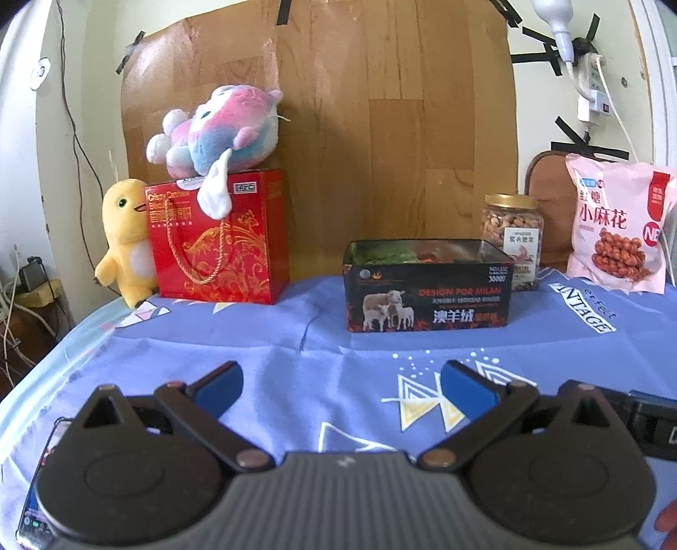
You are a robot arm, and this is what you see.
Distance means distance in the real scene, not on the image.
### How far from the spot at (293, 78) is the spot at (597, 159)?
about 57.3 centimetres

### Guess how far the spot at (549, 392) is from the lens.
about 23.6 centimetres

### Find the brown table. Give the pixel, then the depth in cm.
not in this picture

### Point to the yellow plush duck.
(125, 241)

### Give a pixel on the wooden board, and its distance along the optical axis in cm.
(381, 126), 45.4 centimetres

